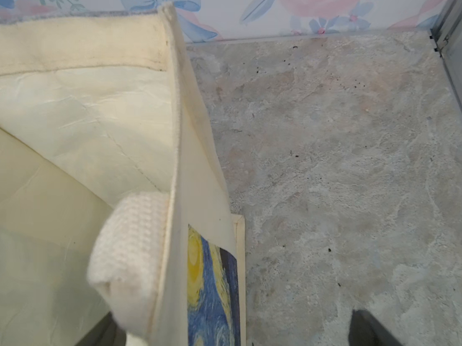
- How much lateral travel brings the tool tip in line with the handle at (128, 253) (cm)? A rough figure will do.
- Around 3 cm left.
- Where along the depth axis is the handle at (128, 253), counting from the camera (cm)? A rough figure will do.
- I'd estimate 8 cm.
